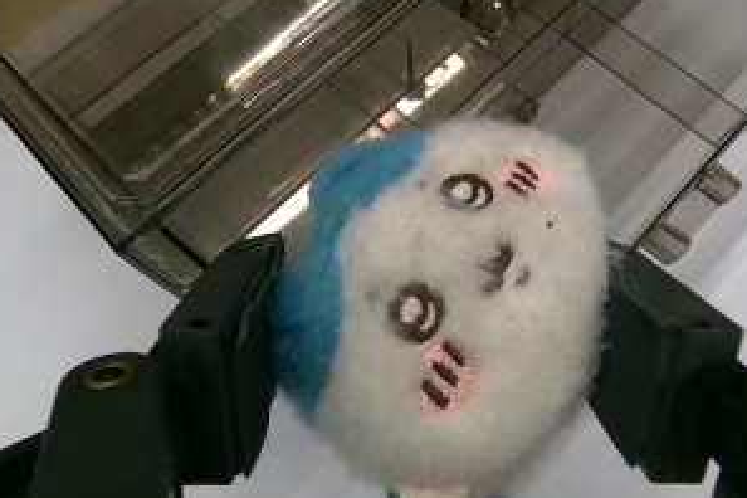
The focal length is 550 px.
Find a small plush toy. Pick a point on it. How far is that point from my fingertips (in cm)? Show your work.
Where the fingertips would meet: at (438, 281), depth: about 11.2 cm
Small plush toy: at (438, 298), depth: about 6.8 cm
Forward = object depth - fingertip depth = 6.8 - 11.2 = -4.4 cm
Right of the fingertips: about -0.4 cm
Down from the fingertips: about 0.1 cm
Total distance = sqrt(forward^2 + right^2 + down^2) = sqrt((-4.4)^2 + (-0.4)^2 + 0.1^2) = 4.4 cm
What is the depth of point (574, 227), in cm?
7.3
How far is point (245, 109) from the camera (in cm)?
11.1
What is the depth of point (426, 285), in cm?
6.9
